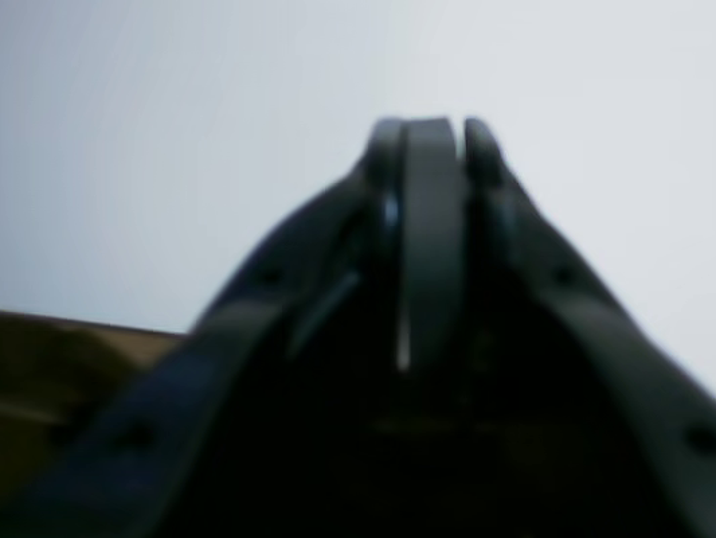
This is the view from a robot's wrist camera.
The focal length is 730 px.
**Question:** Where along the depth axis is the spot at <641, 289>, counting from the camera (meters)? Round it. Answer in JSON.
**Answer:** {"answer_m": 0.20}

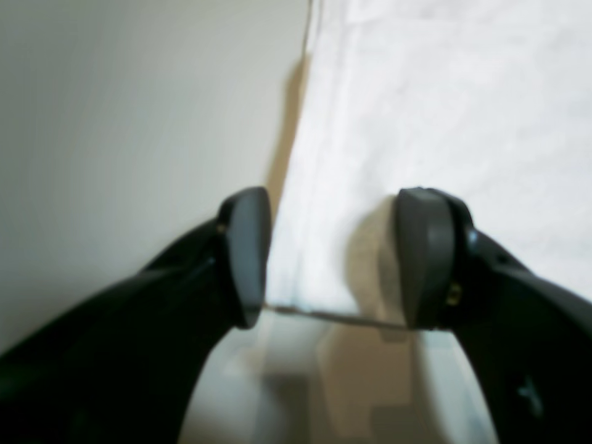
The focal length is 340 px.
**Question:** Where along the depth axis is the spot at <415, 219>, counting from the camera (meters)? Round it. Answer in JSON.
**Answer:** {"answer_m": 0.09}

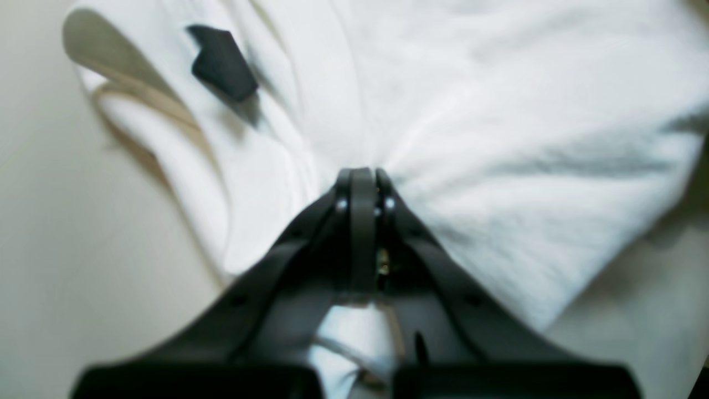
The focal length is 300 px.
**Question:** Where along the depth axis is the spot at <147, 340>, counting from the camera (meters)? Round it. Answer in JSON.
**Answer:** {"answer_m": 0.13}

